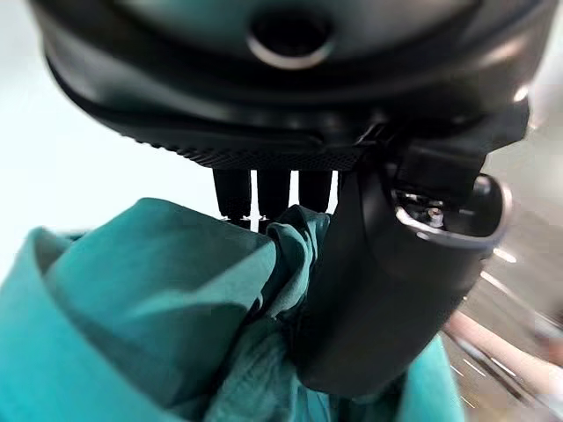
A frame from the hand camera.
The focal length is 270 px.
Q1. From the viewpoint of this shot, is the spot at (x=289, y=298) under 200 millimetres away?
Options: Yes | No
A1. Yes

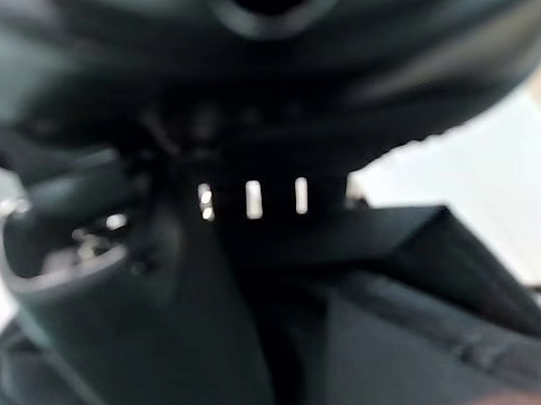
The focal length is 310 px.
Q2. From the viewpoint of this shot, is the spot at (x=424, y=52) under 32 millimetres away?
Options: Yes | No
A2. No

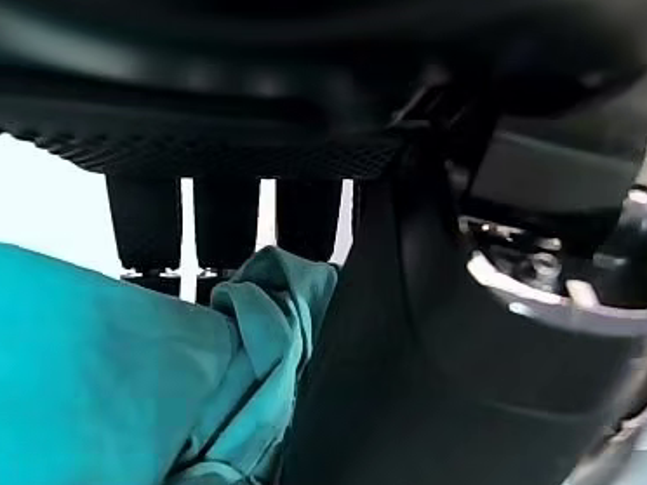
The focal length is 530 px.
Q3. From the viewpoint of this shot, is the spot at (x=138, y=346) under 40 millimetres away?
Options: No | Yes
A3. No

